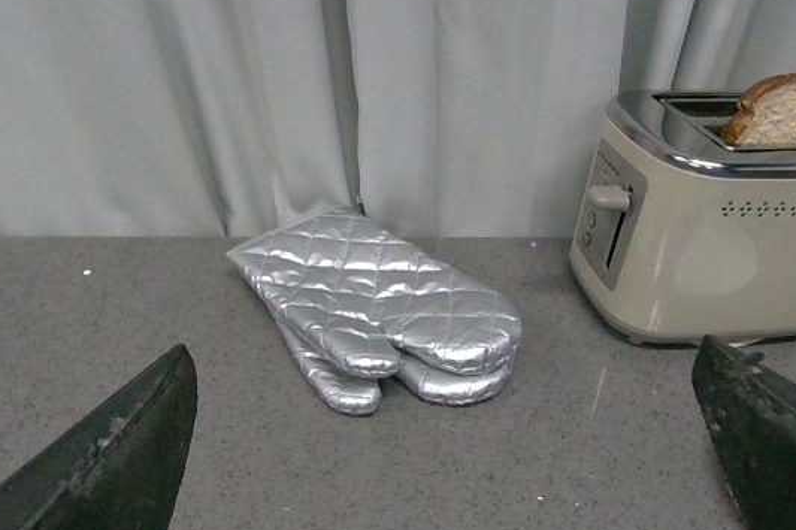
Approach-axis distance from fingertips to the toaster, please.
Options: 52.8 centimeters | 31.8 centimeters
31.8 centimeters

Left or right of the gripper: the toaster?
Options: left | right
right

